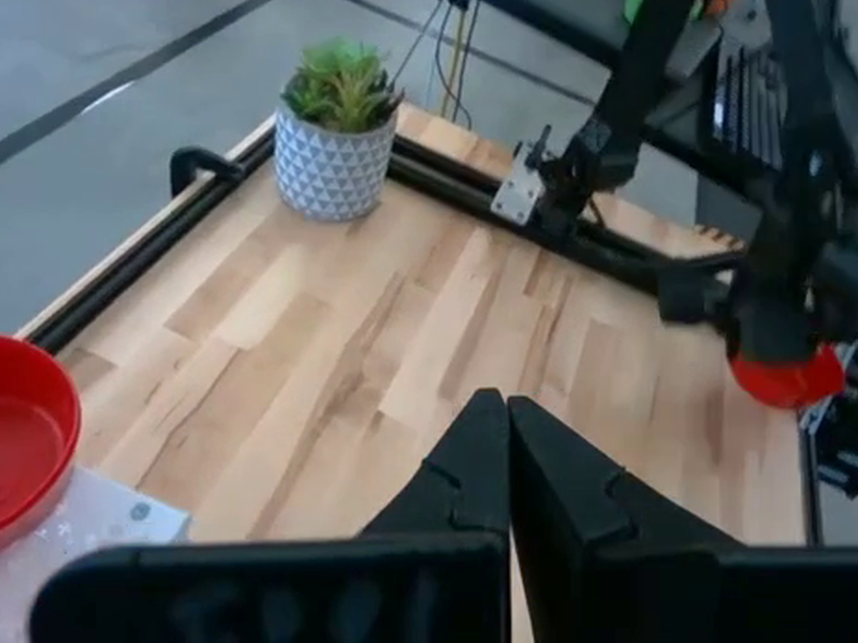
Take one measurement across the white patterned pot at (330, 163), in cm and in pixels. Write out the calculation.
True span ≈ 12.6 cm
Edge pixels: (274, 161), (385, 167)
Span in pixels = √((385 − 274)² + (167 − 161)²) = 111 px
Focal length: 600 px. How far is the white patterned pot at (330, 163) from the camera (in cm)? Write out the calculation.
Distance = focal length × true span ÷ span in pixels = 600 × 12.6 ÷ 111 = 68.1 cm
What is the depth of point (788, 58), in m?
0.475
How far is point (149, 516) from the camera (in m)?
0.334
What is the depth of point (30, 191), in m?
1.701
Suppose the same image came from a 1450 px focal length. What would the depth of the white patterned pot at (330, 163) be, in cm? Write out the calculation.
Distance = focal length × true span ÷ span in pixels = 1450 × 12.6 ÷ 111 = 164.6 cm
